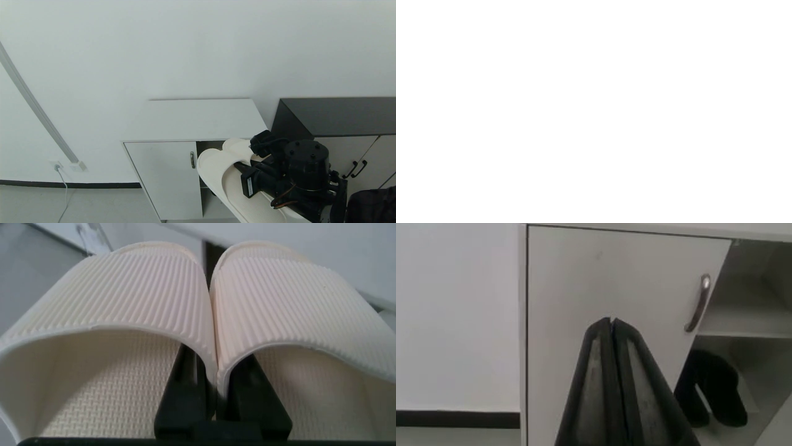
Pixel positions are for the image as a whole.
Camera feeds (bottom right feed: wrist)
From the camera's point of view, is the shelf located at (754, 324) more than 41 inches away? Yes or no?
No
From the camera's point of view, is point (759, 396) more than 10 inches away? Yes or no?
Yes
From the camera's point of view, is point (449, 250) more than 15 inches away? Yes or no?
Yes
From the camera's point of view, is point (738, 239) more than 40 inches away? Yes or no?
No
